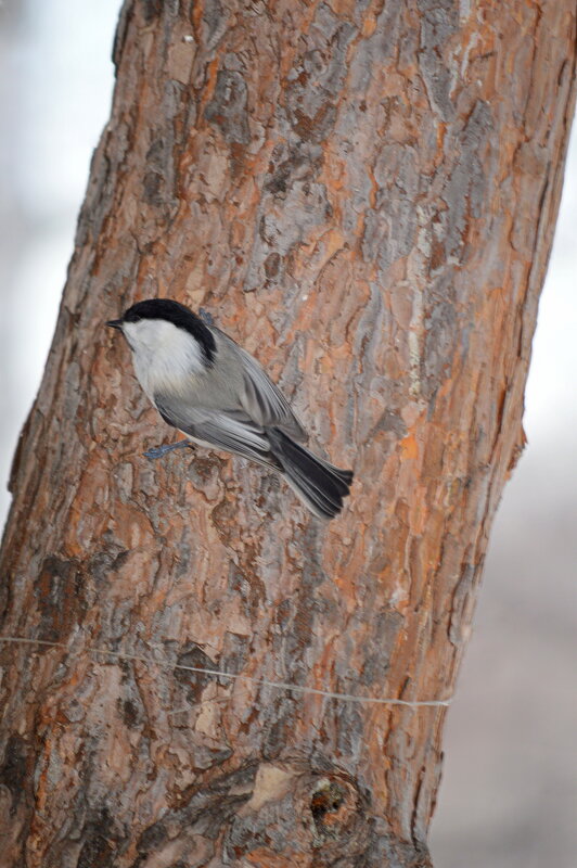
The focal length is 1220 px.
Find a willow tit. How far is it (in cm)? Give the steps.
Pixel: (223, 398)
Opposite edges: (126, 311), (341, 505)
Size in pixels = √((341 - 126)² + (505 - 311)²) = 290 px
Actual size ≈ 10.8 cm
Depth = focal length · actual size / size in pixels = 1220 · 10.8 / 290 = 45.4 cm
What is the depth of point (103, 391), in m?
0.472
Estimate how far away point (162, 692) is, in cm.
45.1
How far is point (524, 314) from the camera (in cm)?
48.0
